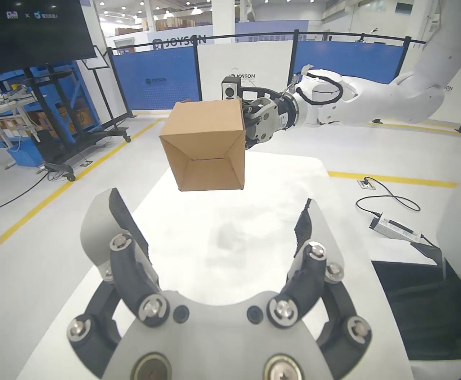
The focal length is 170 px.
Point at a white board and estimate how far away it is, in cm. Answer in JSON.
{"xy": [249, 60], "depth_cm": 245.4}
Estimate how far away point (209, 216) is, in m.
0.468
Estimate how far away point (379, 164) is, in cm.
172.0
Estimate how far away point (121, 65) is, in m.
2.808
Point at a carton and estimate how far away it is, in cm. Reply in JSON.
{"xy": [203, 144], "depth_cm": 17.4}
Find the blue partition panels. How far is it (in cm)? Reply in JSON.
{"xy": [162, 77], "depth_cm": 281.7}
